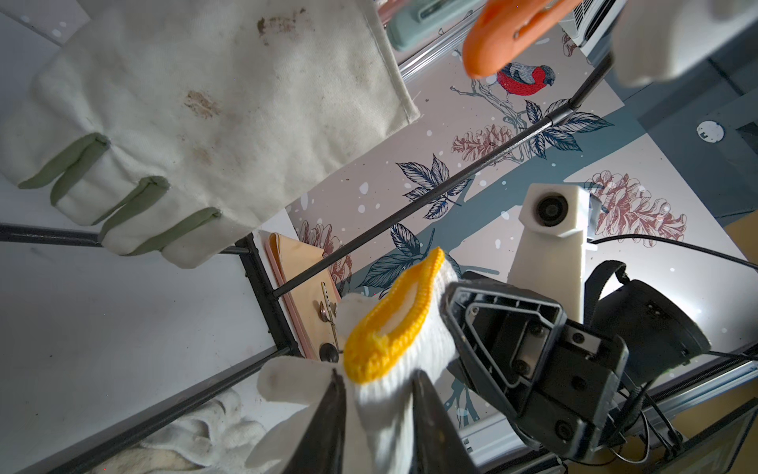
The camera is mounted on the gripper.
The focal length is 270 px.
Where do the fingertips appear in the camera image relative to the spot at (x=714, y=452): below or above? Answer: Above
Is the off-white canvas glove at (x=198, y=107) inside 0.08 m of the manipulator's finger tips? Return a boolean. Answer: False
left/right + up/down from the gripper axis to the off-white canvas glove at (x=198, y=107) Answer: Left by 0.110 m / up by 0.078 m
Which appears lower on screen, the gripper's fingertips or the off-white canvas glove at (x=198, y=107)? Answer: The gripper's fingertips
